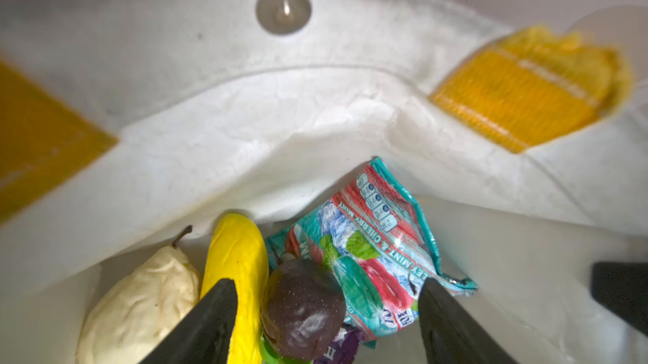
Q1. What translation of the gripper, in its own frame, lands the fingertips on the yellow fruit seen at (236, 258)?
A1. 6.1 centimetres left; 4.9 centimetres down; 6.1 centimetres forward.

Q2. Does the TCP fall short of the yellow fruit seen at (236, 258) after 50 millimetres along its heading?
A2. Yes.

